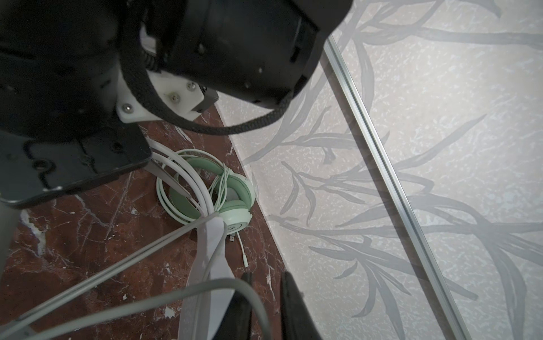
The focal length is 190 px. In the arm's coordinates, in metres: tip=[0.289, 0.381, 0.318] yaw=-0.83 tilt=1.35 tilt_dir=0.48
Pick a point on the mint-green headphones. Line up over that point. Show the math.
Mint-green headphones: at (234, 208)
Where the gripper would land: (77, 333)
Offset right in the picture ≈ 0.144 m
Offset up in the picture ≈ 0.198 m
Picture right, in the arm's axes = (cos(yaw), sin(yaw)) = (cos(-0.83), sin(-0.83)) = (0.675, -0.738)
Picture up, in the arm's axes = (-sin(yaw), cos(yaw)) = (0.738, 0.675)
Move = offset right × picture right + offset up × picture up = 0.144 × (0.675, -0.738) + 0.198 × (0.738, 0.675) = (0.243, 0.027) m
Goal = tip + move = (0.289, 0.381) + (0.243, 0.027) = (0.532, 0.408) m
Distance to move = √(0.243² + 0.027²) = 0.244 m
Lined up before the move (within 0.02 m)? 0.244 ≥ 0.02, so no
